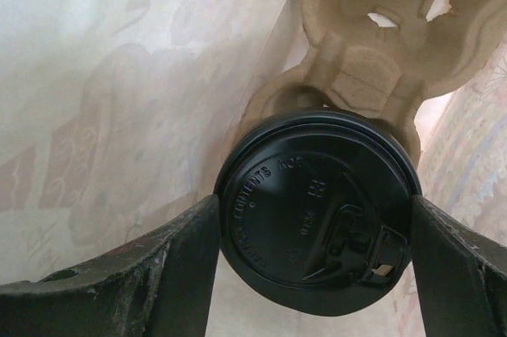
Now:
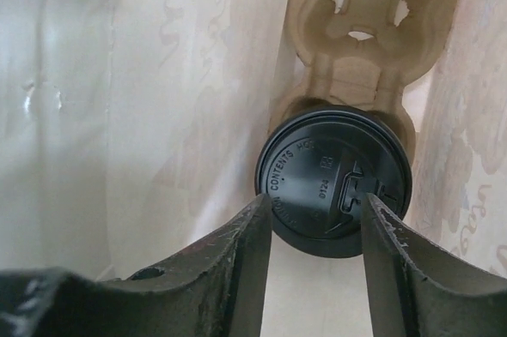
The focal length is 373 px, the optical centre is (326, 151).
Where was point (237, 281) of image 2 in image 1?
on the gripper
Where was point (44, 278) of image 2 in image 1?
on the gripper
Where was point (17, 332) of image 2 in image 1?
on the gripper
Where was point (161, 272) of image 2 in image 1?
on the gripper
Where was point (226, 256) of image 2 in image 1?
on the gripper
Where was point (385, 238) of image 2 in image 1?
on the gripper
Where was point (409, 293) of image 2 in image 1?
on the gripper
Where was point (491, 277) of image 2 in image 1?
on the gripper
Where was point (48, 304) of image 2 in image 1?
on the gripper
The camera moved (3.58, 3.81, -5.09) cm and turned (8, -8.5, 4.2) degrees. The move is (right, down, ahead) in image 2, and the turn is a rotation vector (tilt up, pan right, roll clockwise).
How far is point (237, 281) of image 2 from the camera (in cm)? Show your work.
In image 1: it moves with the camera, so can't triangulate
Depth by eye ≈ 8.2 cm
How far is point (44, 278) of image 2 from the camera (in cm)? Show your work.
In image 1: it moves with the camera, so can't triangulate
Depth by eye ≈ 3.4 cm
